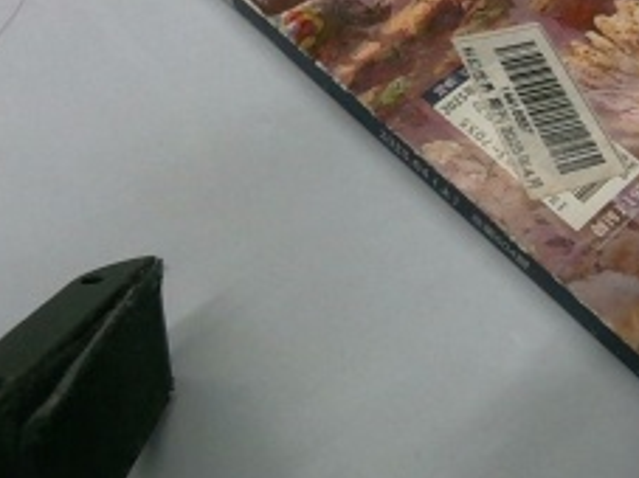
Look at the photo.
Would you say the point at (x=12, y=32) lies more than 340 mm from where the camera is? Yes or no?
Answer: no
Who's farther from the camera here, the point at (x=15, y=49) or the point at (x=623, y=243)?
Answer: point at (x=15, y=49)
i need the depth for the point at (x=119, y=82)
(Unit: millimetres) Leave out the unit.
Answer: 131
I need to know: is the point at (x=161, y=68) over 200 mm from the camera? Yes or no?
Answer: no
